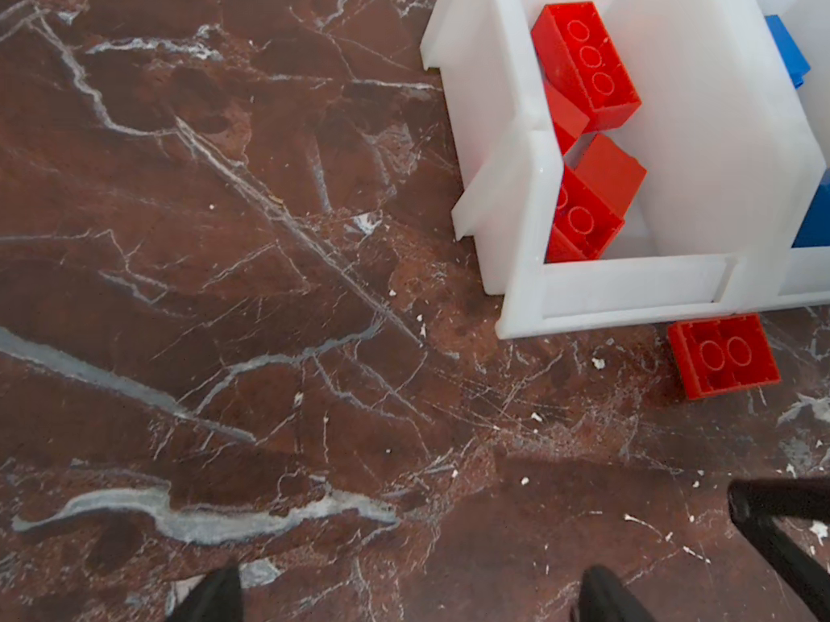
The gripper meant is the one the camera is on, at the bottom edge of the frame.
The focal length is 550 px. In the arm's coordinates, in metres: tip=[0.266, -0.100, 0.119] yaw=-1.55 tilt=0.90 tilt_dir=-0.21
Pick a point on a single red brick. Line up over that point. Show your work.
Single red brick: at (724, 357)
Where the gripper would land: (318, 568)
Error right in the picture ≈ 0.175 m
Error up in the picture ≈ 0.078 m
Picture right, in the arm's axes = (cos(yaw), sin(yaw)) = (cos(-1.55), sin(-1.55)) = (0.021, -1.000)
Picture up, in the arm's axes = (-sin(yaw), cos(yaw)) = (1.000, 0.021)
Move = error right × picture right + error up × picture up = 0.175 × (0.021, -1.000) + 0.078 × (1.000, 0.021) = (0.082, -0.173) m
New position = tip + move = (0.266, -0.100) + (0.082, -0.173) = (0.348, -0.273) m
Distance to move = √(0.082² + (-0.173)²) = 0.191 m
Lined up before moving (within 0.02 m)? 0.191 ≥ 0.02, so no
